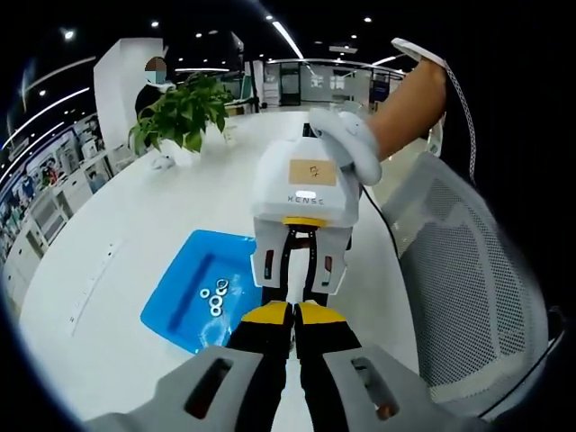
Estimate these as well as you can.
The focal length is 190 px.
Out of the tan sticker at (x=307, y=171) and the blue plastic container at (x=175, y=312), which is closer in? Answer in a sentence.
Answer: When the tan sticker at (x=307, y=171) and the blue plastic container at (x=175, y=312) are compared by distance to the camera, the closer is the tan sticker.
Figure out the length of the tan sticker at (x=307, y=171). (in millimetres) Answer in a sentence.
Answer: The real-world length of the tan sticker at (x=307, y=171) comes to approximately 25 mm.
